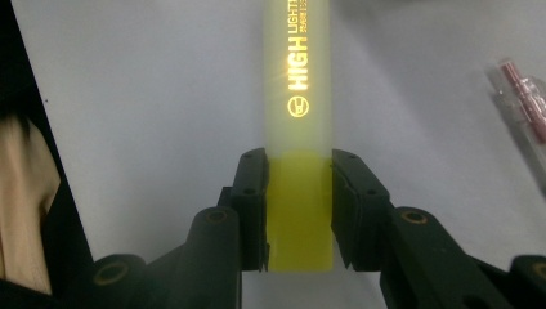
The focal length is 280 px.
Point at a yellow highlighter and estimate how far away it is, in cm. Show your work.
Pixel: (296, 25)
Edge pixels: (266, 136), (329, 135)
Apparent span = sqrt((329 - 266)^2 + (136 - 135)^2) = 63 px
Actual span: about 1.8 cm
Distance from the camera = focal length * actual span / apparent span = 280 * 1.8 / 63 = 8.0 cm
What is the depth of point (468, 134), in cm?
12.1
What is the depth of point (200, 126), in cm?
13.8
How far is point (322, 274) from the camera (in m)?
0.12
